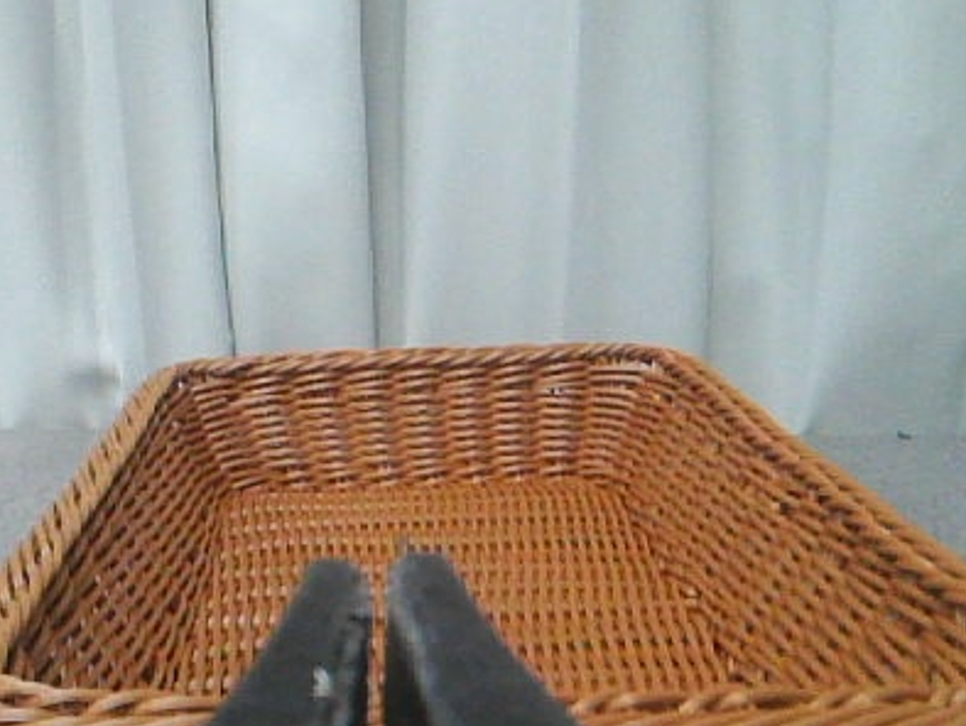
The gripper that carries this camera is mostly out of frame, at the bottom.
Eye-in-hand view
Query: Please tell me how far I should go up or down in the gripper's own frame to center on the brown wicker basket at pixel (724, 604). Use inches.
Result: You'd move 5.4 in down.
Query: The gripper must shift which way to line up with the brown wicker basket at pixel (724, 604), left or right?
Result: From what I can see, right.
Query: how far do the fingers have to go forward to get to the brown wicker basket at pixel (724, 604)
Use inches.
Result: Approximately 9.3 in.
